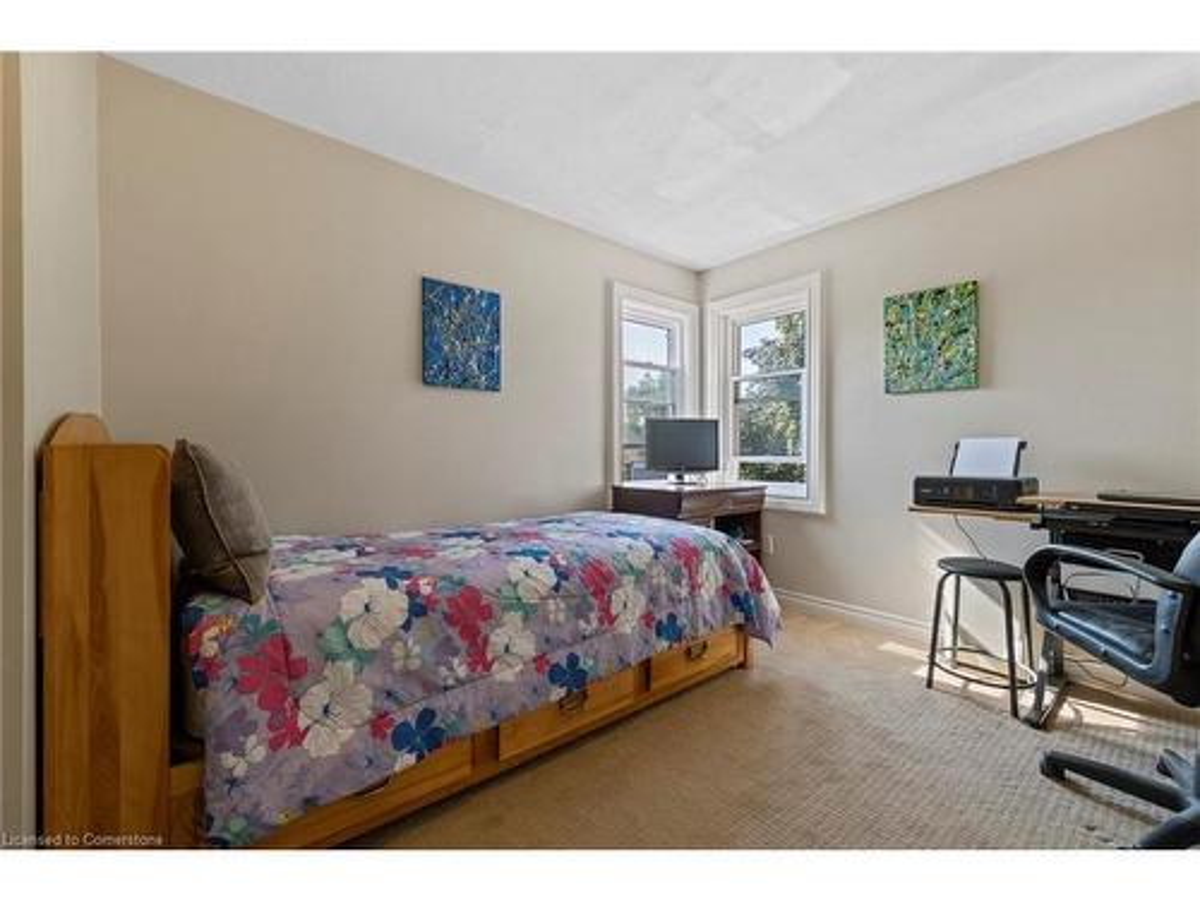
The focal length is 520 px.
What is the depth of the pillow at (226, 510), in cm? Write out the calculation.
Edges: (212, 451), (212, 592)
Real span ~ 33.7 cm
Span in the image = 592 - 451 = 141 px
Distance from the camera = focal length * real span / span in the image = 520 * 33.7 / 141 = 124.3 cm
